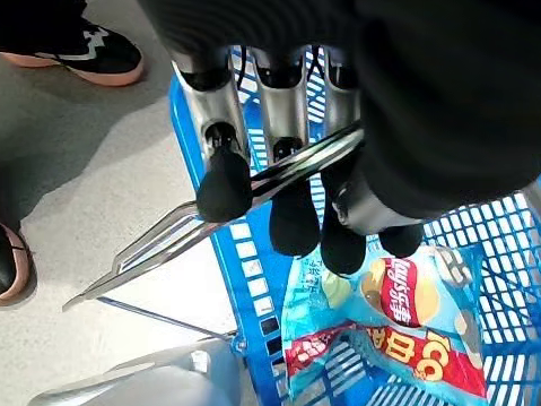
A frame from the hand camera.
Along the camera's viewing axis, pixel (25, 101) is 66 cm out.
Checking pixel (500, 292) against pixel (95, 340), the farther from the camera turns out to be pixel (95, 340).
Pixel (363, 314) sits 31 cm from the camera.
